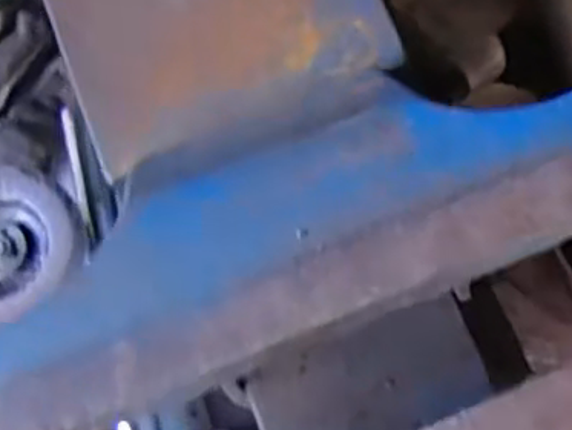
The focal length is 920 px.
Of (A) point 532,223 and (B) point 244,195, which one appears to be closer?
(A) point 532,223

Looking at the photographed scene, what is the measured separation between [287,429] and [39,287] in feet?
0.575

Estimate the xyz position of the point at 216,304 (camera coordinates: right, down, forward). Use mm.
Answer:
(-24, 32, 328)

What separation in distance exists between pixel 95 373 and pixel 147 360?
0.019 meters

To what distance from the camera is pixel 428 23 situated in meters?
0.597

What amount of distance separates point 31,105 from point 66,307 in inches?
12.39

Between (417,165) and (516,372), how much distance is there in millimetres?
268

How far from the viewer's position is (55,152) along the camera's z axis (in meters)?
0.624

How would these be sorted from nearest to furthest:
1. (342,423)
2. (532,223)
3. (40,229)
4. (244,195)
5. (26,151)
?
(532,223) < (244,195) < (342,423) < (40,229) < (26,151)

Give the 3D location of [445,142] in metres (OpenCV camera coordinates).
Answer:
(0.060, -0.028, 0.342)

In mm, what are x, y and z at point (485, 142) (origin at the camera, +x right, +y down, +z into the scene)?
(75, -27, 338)

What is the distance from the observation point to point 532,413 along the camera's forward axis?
0.985 feet

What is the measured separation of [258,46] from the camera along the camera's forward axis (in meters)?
0.437

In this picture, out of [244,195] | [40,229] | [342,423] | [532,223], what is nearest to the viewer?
[532,223]

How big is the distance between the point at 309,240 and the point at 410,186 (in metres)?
0.042

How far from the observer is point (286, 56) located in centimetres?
43.4

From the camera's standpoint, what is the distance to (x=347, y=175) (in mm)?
344

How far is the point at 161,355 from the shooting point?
324 mm

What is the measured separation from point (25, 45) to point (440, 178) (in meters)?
0.386

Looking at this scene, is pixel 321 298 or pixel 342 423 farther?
pixel 342 423

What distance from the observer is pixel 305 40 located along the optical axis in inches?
17.09

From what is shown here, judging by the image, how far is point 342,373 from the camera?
411 millimetres

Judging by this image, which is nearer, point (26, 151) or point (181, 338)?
point (181, 338)
